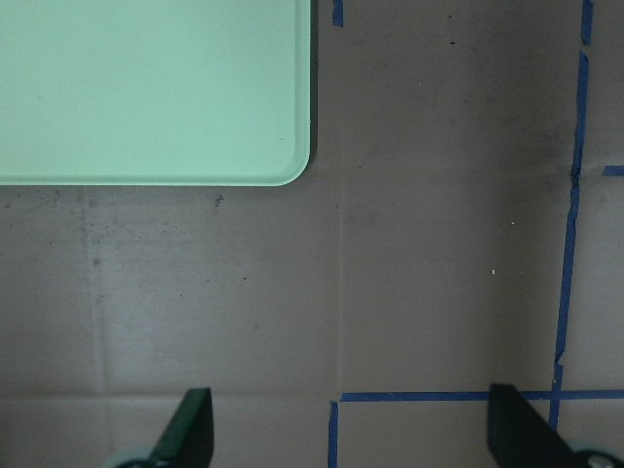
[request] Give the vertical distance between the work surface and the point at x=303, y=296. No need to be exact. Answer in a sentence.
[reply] It's 0 cm up.
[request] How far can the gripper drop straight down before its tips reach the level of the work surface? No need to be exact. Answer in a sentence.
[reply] The tips are 29 cm up.
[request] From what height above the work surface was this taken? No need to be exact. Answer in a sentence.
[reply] The camera is at 44 cm.
